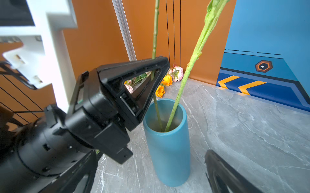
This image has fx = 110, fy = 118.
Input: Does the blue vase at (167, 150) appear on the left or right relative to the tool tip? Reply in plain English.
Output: The blue vase at (167, 150) lies to the gripper's right.
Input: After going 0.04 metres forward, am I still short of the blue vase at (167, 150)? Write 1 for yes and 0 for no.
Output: 1
